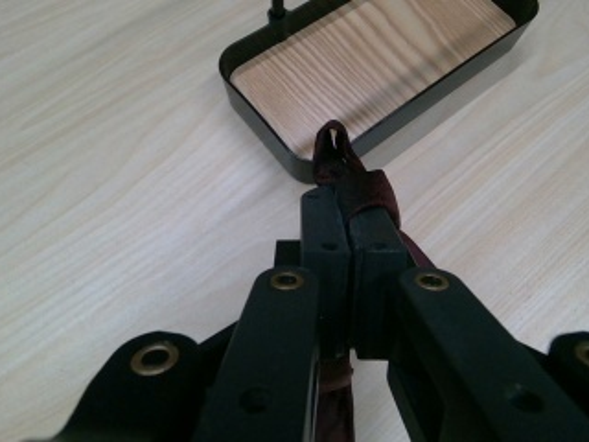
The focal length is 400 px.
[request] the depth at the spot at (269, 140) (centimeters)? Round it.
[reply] 24
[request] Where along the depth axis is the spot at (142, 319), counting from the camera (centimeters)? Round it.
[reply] 22
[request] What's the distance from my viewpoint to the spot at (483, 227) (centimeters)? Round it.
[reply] 23
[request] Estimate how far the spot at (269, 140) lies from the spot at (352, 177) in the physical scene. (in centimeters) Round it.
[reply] 12
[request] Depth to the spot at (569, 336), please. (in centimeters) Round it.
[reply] 6
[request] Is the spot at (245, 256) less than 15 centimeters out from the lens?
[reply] Nope.
